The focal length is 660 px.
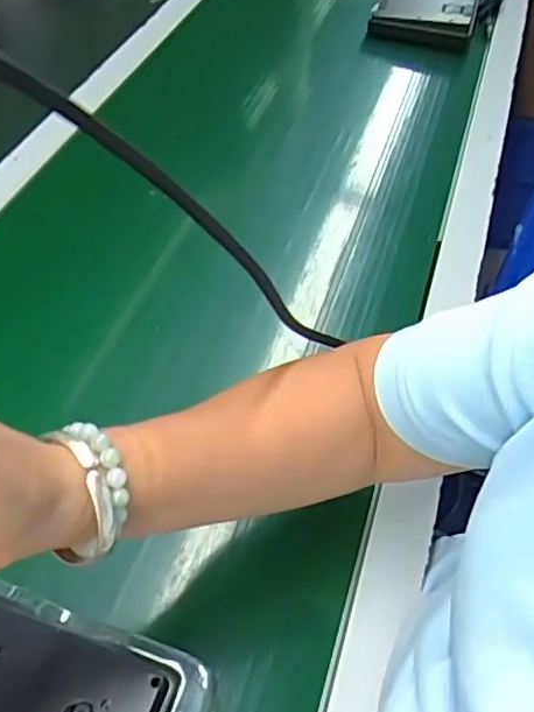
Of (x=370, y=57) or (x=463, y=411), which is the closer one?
(x=463, y=411)

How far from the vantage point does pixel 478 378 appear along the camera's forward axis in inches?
12.12

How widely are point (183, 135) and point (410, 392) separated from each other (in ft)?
3.199

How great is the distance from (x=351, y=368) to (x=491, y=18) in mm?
855

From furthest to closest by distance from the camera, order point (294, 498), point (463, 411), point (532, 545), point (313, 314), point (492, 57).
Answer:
point (492, 57), point (313, 314), point (294, 498), point (463, 411), point (532, 545)

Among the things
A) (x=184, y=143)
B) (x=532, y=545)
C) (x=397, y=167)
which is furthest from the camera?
(x=184, y=143)

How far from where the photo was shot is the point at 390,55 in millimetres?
921

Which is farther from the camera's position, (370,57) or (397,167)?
(370,57)

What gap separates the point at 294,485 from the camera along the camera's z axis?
0.352 m

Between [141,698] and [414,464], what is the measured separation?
19.3 centimetres

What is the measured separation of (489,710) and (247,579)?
0.264 meters

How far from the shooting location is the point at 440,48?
0.915 meters

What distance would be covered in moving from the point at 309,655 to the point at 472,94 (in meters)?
0.725

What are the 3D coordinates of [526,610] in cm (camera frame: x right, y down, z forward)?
(10.4, 10.3, 26.9)

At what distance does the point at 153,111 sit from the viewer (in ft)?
3.492

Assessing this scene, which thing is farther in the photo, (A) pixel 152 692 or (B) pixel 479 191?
(B) pixel 479 191

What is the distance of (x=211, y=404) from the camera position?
0.326 m

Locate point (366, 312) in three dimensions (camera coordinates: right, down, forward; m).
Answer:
(0.091, -0.039, 0.617)

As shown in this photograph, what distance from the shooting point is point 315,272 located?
616 millimetres

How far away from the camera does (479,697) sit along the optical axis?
272 millimetres

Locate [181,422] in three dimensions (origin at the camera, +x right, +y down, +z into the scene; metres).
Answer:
(-0.039, 0.030, 0.300)

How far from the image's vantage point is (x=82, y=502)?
24.8 cm

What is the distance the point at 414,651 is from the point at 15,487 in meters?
0.239
